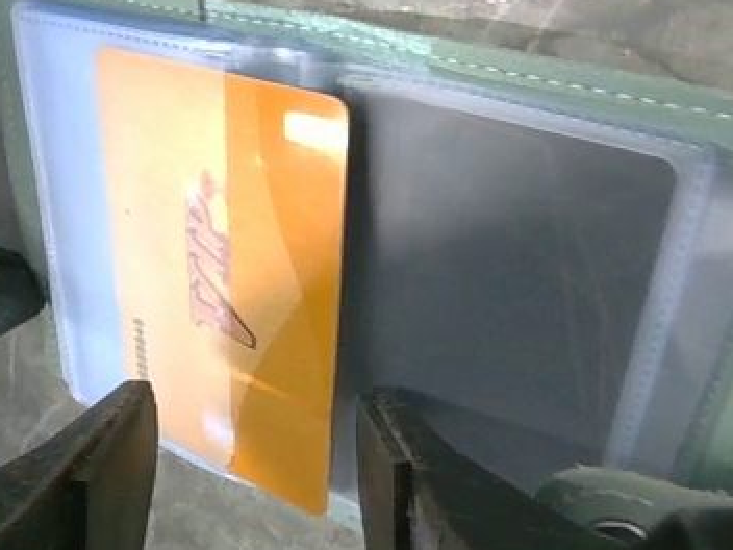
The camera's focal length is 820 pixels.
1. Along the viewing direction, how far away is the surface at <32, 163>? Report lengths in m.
0.183
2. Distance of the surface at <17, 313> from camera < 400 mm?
yes
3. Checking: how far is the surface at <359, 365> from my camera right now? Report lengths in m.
0.153
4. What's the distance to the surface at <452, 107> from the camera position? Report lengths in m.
0.127
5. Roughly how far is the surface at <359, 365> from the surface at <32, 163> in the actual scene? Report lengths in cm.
9.1
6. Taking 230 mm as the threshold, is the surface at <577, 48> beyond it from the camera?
no
